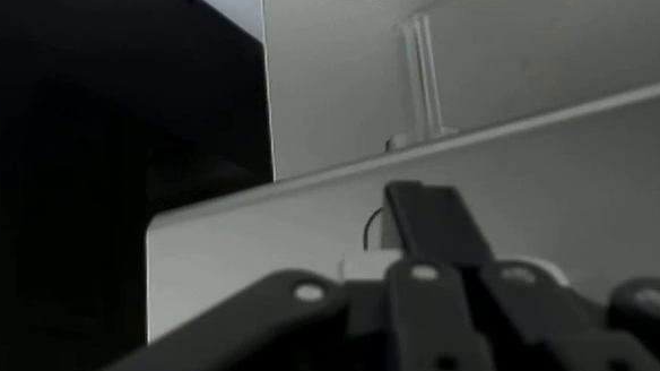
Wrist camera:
Input: The dispenser seen at (x=635, y=190) nearer to the lens than the black coffee machine seen at (x=92, y=190)? Reply YES or NO.
Output: YES
Input: What's the range from the camera to pixel (x=510, y=181), in millimetres?
Output: About 223 millimetres.
Input: Find the distance between pixel (x=284, y=174) and the camera. Measure in millimetres.
Output: Somewhere near 368 millimetres.
